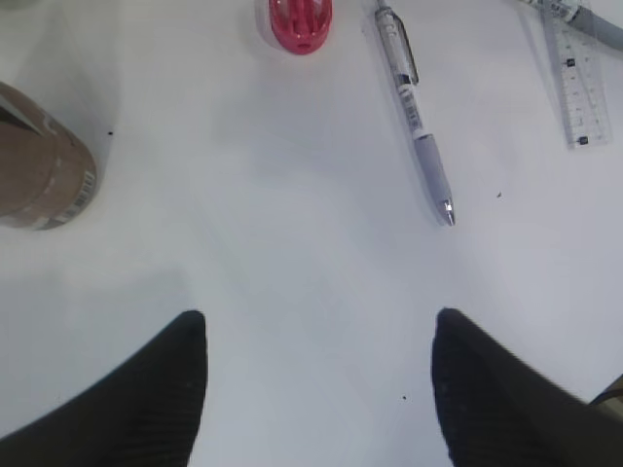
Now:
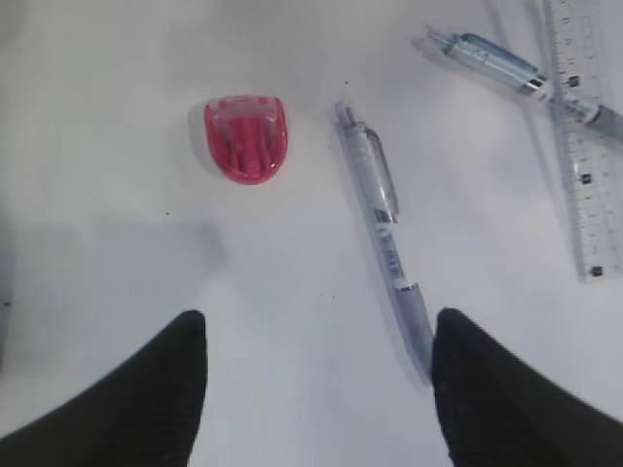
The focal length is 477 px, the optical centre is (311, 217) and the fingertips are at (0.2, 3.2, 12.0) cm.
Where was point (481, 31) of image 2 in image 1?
out of view
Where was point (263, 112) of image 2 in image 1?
out of view
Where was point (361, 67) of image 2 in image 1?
out of view
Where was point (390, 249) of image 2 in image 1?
[411, 105]
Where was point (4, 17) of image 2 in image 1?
out of view
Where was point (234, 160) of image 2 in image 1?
[290, 25]
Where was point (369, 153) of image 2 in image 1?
[395, 30]
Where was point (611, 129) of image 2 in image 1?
[590, 24]
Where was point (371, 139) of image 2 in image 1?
[396, 22]
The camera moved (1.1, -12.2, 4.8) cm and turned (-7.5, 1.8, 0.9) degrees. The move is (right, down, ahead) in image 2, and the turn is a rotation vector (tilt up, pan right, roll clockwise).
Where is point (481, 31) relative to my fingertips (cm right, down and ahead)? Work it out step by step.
Match in image 1: out of view, so can't triangulate
Depth by eye ≈ 24.8 cm
Right of the camera ≈ 8.7 cm
Down from the camera ≈ -9.6 cm
From the fingertips = (right, down, depth) − fingertips = (8.7, -9.6, 24.8) − (0.2, 3.2, 12.0) = (8.5, -12.8, 12.8) cm
If I closed now, would that point be between the fingertips? no
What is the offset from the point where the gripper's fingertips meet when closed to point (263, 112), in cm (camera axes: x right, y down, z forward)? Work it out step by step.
Match in image 1: out of view, so can't triangulate
Depth by eye ≈ 21.7 cm
Right of the camera = (x − centre x) × depth / focal length = (263 − 311) × 21.7 / 477 = -2.2 cm
Down from the camera = (y − centre y) × depth / focal length = (112 − 217) × 21.7 / 477 = -4.8 cm
From the fingertips = (right, down, depth) − fingertips = (-2.2, -4.8, 21.7) − (0.2, 3.2, 12.0) = (-2.4, -8.0, 9.7) cm
If I closed now, would that point be between the fingertips? no
